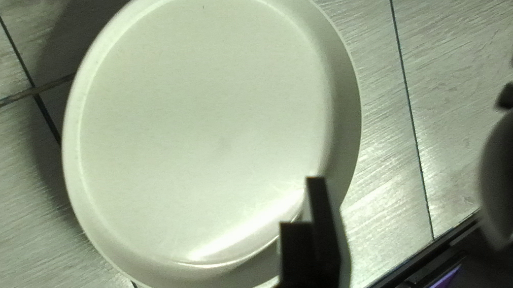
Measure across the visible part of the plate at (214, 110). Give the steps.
Real size ~ 25.1 cm
Opposite edges: (100, 253), (316, 6)
Size in the image = sqrt((316 - 100)**2 + (253 - 6)**2) = 328 px
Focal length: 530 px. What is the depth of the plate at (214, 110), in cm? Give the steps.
Depth = focal length * real size / size in the image = 530 * 25.1 / 328 = 40.6 cm
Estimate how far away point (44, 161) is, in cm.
35.9
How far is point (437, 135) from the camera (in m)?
0.553
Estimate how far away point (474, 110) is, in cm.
57.4
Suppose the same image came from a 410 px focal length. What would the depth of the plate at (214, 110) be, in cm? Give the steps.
Depth = focal length * real size / size in the image = 410 * 25.1 / 328 = 31.4 cm
